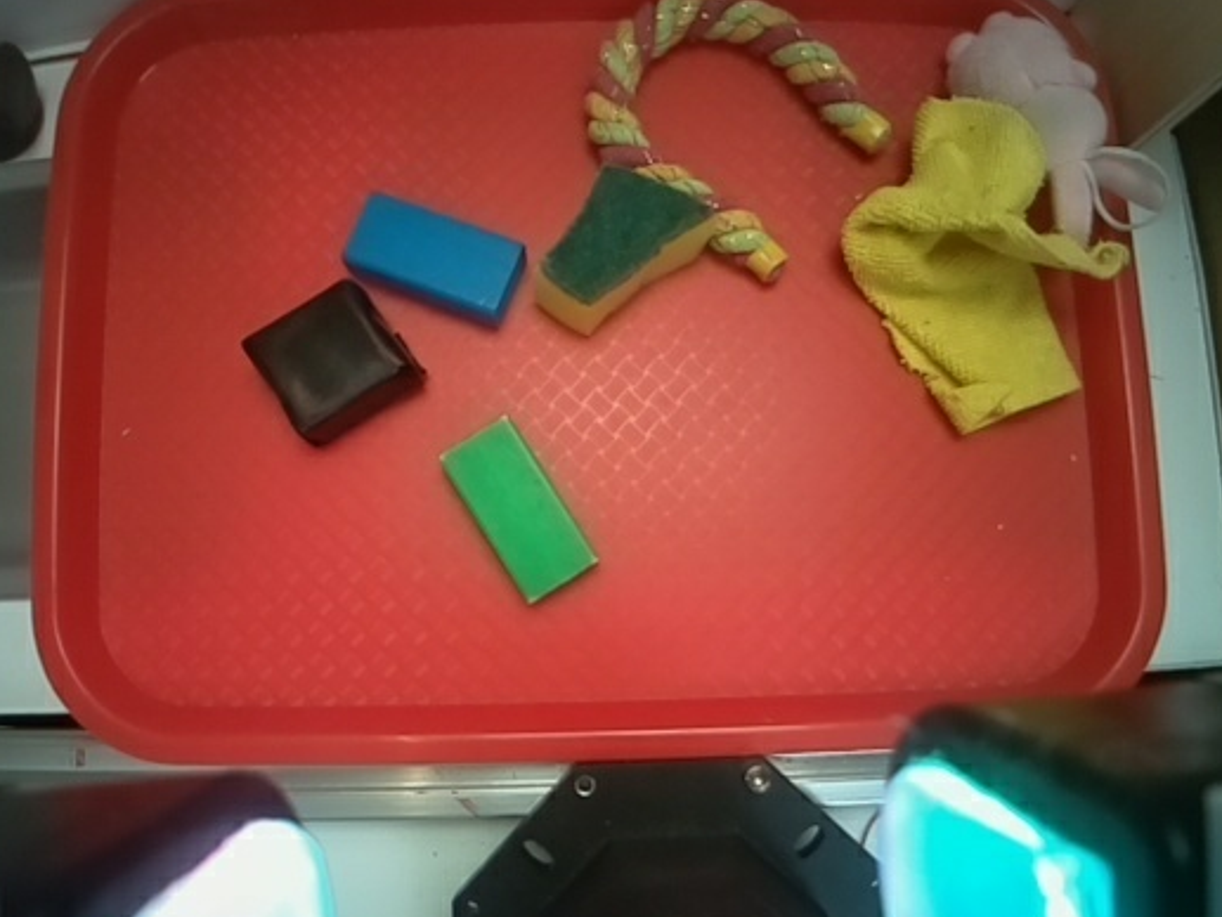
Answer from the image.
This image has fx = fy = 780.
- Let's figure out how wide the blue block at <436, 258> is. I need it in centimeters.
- about 3.2 cm
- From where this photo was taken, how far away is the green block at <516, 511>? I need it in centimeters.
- about 26.8 cm
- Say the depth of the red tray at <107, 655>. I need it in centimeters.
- about 27.6 cm
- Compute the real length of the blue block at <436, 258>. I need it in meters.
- about 0.062 m
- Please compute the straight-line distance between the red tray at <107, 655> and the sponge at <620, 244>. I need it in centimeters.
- about 23.5 cm
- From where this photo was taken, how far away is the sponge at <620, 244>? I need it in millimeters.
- about 262 mm
